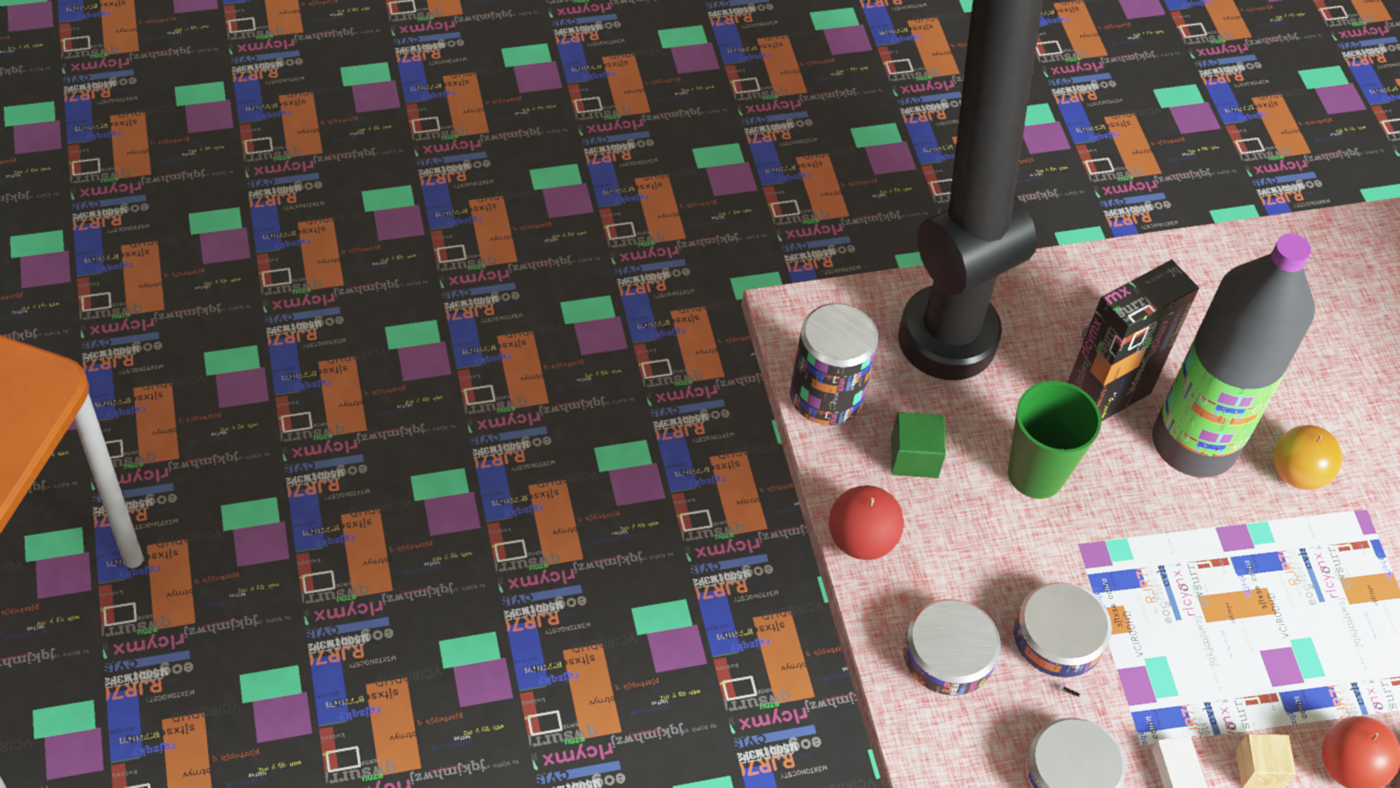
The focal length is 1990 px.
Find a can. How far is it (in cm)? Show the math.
Location: (951, 647)
Edge pixels: (930, 689), (972, 604)
Span in the image = sqrt((972 - 930)^2 + (689 - 604)^2) = 95 px
True span: about 8.9 cm
Distance from the camera = focal length * true span / span in the image = 1990 * 8.9 / 95 = 186.4 cm
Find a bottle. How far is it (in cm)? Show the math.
Location: (1236, 361)
Edge pixels: (1197, 332), (1282, 375)
Span in the image = sqrt((1282 - 1197)^2 + (375 - 332)^2) = 95 px
True span: about 8.5 cm
Distance from the camera = focal length * true span / span in the image = 1990 * 8.5 / 95 = 178.1 cm
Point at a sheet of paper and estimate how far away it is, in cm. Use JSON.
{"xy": [1251, 624], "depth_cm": 187.2}
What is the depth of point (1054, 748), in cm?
174.9
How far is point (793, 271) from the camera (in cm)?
324.7
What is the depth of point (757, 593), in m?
2.910
